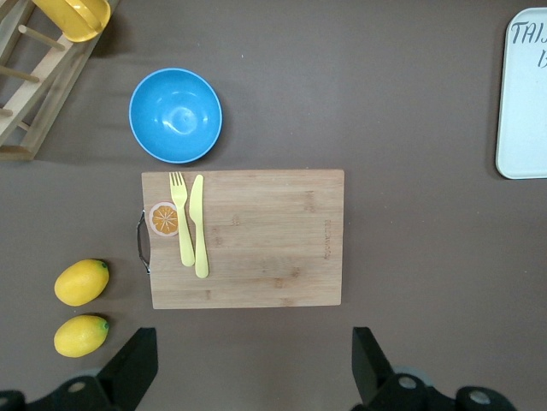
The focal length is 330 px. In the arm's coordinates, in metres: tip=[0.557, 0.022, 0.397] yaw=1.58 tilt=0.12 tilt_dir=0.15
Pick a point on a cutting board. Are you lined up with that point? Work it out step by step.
Cutting board: pixel (274, 222)
Where the gripper would land: (265, 198)
Error right in the image: about 0.015 m
Error up in the image: about -0.040 m
Image right, in the arm's axes = (cos(yaw), sin(yaw)) = (cos(1.58), sin(1.58)) = (-0.009, 1.000)
Image up, in the arm's axes = (-sin(yaw), cos(yaw)) = (-1.000, -0.009)
Move = error right * image right + error up * image up = 0.015 * (-0.009, 1.000) + (-0.040) * (-1.000, -0.009) = (0.040, 0.015) m
New position = tip + move = (0.557, 0.022) + (0.040, 0.015) = (0.597, 0.037) m
Distance to move = sqrt(0.040^2 + 0.015^2) = 0.043 m
Lined up (within 0.02 m)? 0.043 >= 0.02, so no
